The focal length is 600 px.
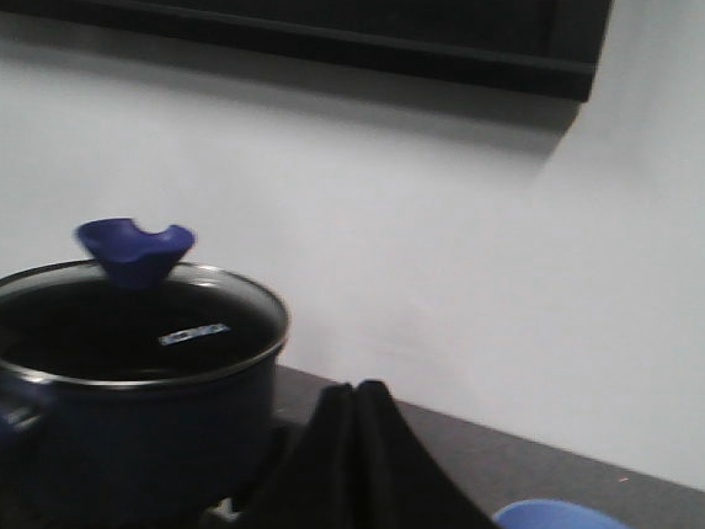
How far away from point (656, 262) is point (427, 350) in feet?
0.711

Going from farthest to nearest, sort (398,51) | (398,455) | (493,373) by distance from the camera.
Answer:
(493,373) → (398,51) → (398,455)

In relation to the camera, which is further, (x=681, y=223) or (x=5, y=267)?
(x=5, y=267)

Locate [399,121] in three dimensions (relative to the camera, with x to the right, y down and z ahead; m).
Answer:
(0.042, -0.130, 0.544)

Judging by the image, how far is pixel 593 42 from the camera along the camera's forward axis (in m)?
0.424

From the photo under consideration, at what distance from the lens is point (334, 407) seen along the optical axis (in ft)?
0.326

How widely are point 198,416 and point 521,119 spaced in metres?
0.368

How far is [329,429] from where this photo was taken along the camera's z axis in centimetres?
9.2

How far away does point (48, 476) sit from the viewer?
287 millimetres

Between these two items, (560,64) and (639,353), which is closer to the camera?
(560,64)

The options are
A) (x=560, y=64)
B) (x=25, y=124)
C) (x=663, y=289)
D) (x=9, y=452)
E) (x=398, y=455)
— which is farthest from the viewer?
(x=25, y=124)

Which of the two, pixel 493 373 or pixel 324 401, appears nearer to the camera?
pixel 324 401

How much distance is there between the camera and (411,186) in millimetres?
554

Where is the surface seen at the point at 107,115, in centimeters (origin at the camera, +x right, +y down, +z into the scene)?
(-25.1, -15.4, 62.6)

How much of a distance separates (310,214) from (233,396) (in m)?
0.310

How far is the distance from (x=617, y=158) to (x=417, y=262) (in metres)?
0.192

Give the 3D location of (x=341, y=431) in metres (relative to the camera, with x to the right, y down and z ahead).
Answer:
(-0.002, 0.025, 0.092)

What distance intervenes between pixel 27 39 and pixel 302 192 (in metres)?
0.332

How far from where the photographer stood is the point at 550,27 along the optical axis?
432 millimetres

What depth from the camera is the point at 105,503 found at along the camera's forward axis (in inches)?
11.28

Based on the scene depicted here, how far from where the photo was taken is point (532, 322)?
550 millimetres

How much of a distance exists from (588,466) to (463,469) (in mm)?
120

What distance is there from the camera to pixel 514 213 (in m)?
0.532
